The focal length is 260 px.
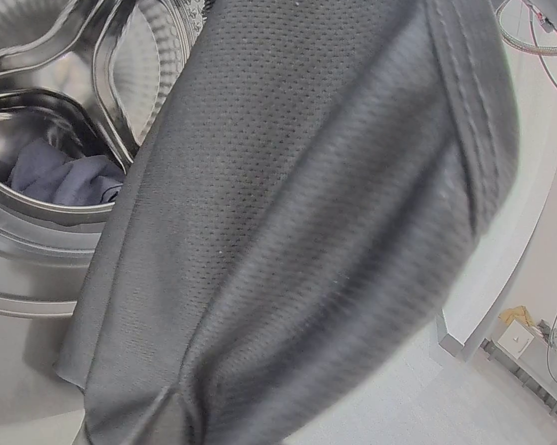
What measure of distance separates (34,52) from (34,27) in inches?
1.70

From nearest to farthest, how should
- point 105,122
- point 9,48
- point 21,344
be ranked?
point 21,344 < point 9,48 < point 105,122

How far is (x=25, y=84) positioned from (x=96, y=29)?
0.472 ft

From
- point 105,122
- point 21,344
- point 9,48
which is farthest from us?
point 105,122

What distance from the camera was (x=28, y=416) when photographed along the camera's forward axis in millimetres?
185

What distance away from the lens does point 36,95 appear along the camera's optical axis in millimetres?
267

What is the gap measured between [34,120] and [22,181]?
0.164 m

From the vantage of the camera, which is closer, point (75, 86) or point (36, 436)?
point (36, 436)

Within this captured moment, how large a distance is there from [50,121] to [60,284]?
0.326 meters

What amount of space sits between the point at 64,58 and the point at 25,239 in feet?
1.079

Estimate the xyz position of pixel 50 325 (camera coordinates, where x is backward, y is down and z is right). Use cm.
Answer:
(-17.8, 10.3, -22.0)

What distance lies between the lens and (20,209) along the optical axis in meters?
0.162

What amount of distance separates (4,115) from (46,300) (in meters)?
0.332

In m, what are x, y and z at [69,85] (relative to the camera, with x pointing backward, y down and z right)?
(-0.301, -0.235, -0.315)

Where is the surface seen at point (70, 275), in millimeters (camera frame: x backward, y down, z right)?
(-188, 49, -193)

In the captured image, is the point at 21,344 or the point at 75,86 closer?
the point at 21,344

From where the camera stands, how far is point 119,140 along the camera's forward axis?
42.1 centimetres

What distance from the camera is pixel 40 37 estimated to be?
0.234 metres

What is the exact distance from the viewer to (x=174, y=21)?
410mm

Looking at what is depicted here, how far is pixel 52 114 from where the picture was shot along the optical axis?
306mm

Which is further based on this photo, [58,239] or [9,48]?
[9,48]

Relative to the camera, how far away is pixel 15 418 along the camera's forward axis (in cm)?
16.8

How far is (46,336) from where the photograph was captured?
17.7 cm
